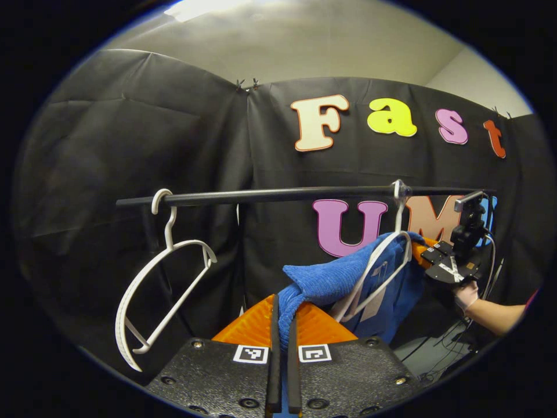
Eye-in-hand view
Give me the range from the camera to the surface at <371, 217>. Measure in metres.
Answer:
around 0.690 metres
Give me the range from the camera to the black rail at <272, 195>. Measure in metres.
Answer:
around 0.223 metres
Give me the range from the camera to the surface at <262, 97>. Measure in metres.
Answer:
around 0.808 metres
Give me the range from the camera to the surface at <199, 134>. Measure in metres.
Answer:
around 0.585 metres
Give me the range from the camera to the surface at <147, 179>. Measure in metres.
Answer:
around 0.417 metres
